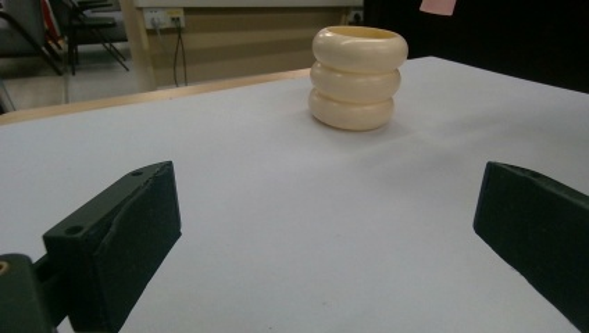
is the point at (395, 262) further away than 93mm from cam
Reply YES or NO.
YES
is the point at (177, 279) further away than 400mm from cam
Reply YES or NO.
NO
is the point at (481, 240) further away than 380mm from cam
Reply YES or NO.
NO
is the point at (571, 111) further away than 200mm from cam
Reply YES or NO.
YES
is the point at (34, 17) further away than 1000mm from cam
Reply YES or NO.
YES
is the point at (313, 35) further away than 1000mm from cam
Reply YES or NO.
YES
